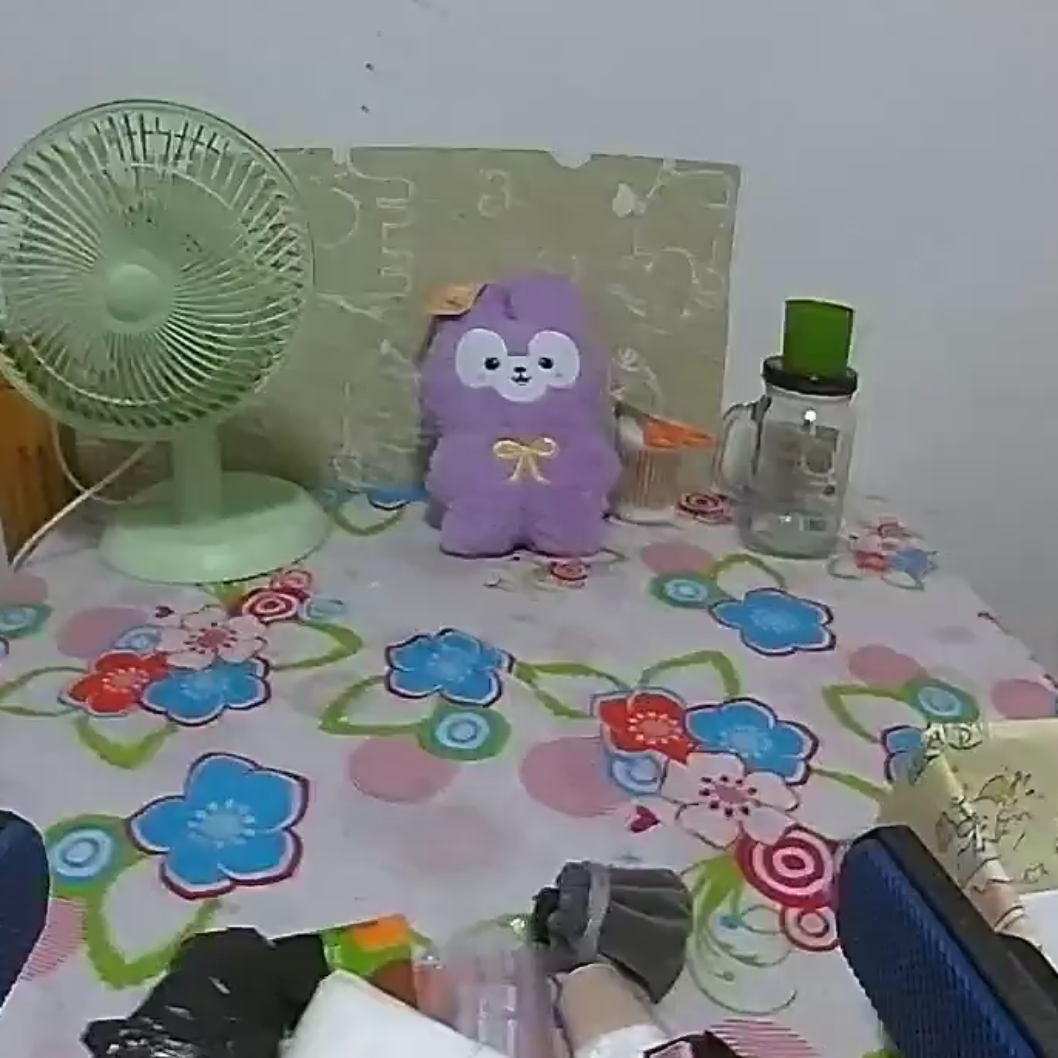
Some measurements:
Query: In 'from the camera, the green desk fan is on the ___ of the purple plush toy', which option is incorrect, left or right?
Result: Right
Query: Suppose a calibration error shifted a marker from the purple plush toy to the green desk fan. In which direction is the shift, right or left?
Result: Left
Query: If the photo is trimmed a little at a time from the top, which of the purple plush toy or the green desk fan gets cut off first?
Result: The green desk fan
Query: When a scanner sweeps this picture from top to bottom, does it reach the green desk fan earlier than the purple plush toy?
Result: Yes
